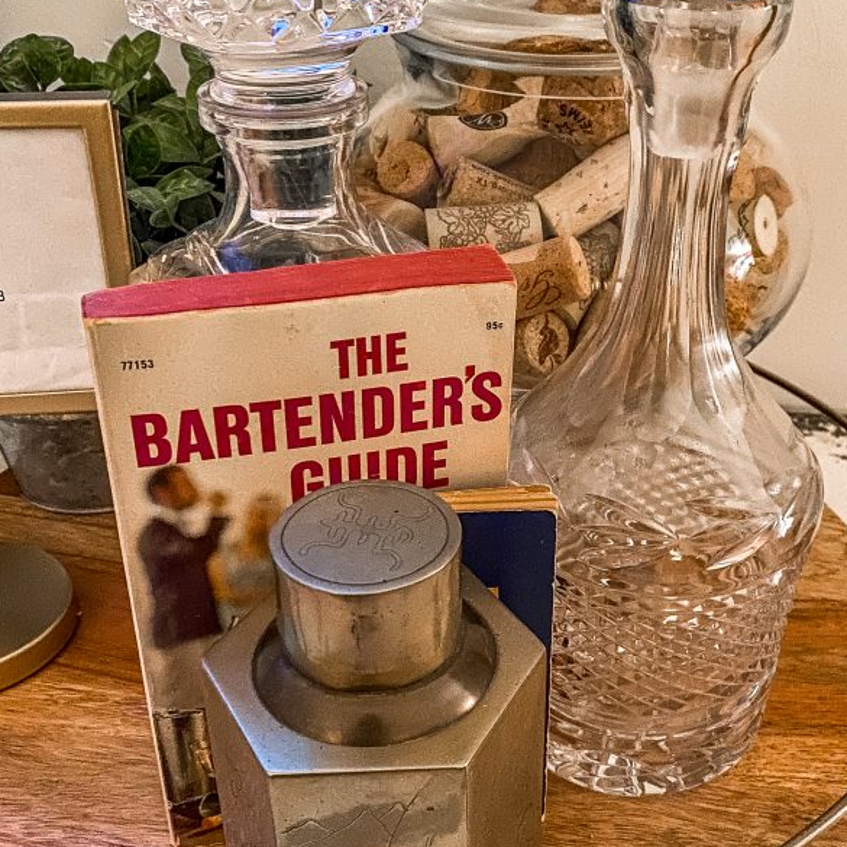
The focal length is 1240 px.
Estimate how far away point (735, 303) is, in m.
0.577
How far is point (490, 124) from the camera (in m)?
0.548
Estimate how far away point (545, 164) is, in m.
0.552
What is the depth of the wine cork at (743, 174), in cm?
57.1
